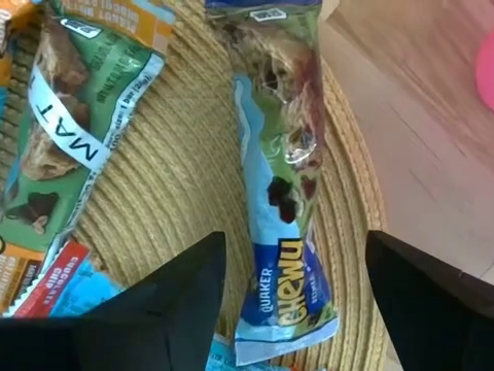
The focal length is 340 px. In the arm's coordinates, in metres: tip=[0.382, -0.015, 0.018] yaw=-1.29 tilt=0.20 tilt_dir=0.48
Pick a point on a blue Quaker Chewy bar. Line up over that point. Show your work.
Blue Quaker Chewy bar: pixel (282, 205)
Spot straight below the gripper: (297, 240)
Gap right in the image ≈ -0.006 m
Gap up in the image ≈ 0.012 m
Image right, in the arm's axes = (cos(yaw), sin(yaw)) = (cos(-1.29), sin(-1.29)) = (0.277, -0.961)
Image up, in the arm's axes = (-sin(yaw), cos(yaw)) = (0.961, 0.277)
Move = gap right × image right + gap up × image up = -0.006 × (0.277, -0.961) + 0.012 × (0.961, 0.277) = (0.010, 0.009) m
Goal = tip + move = (0.382, -0.015) + (0.010, 0.009) = (0.392, -0.006) m
Distance to move = √(0.010² + 0.009²) = 0.013 m
Already lined up (within 0.02 m)? 0.013 < 0.02, so yes
